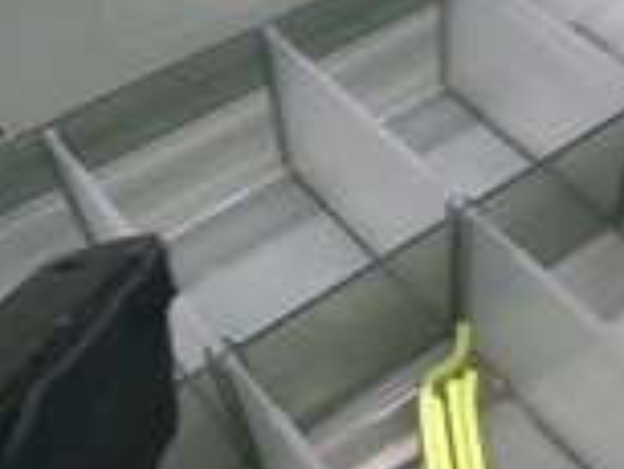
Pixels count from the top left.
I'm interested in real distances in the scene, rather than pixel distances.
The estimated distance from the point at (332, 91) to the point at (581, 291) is 68 mm.
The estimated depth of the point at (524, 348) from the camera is 158 mm.
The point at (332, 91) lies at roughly 175 mm from the camera.
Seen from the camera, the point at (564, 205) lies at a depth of 174 mm.
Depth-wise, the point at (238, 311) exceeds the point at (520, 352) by 32 mm.
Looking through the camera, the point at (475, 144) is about 218 mm away.
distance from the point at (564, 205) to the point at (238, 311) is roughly 72 mm
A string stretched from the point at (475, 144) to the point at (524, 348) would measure 74 mm.
